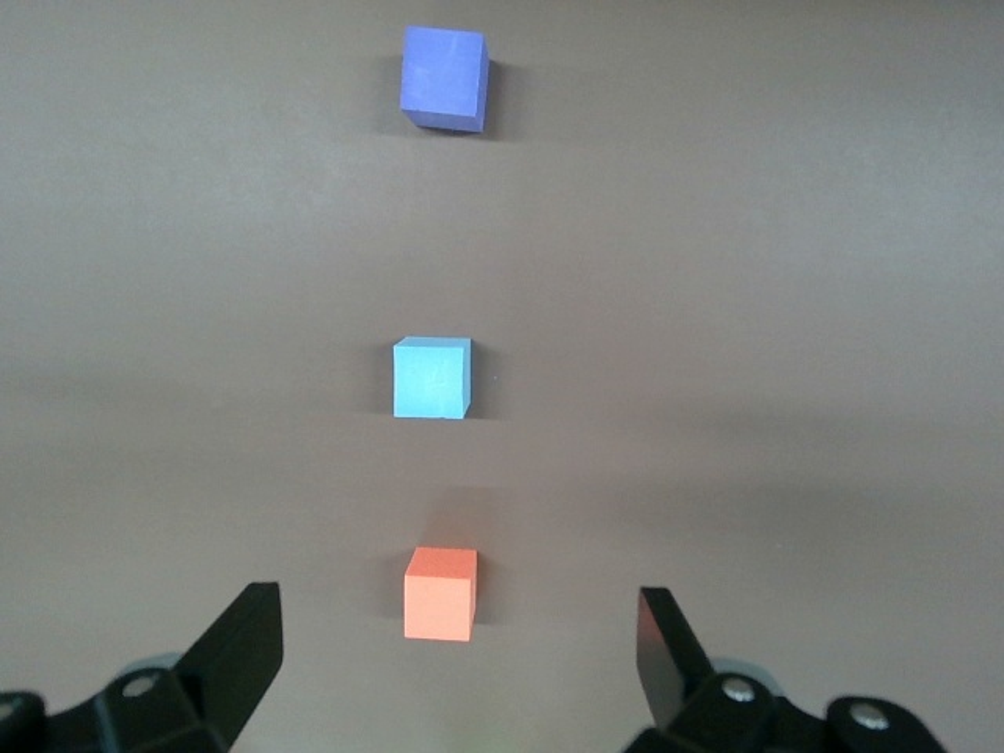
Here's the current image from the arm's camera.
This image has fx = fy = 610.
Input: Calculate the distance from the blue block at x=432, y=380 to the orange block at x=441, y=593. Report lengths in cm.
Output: The distance is about 20.1 cm.
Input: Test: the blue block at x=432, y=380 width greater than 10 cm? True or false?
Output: False.
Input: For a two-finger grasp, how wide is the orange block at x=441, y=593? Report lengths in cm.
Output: roughly 6.6 cm
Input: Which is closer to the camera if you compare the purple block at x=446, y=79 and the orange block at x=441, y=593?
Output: Pretty sure it's the purple block.
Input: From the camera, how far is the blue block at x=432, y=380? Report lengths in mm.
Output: It's 494 mm away.
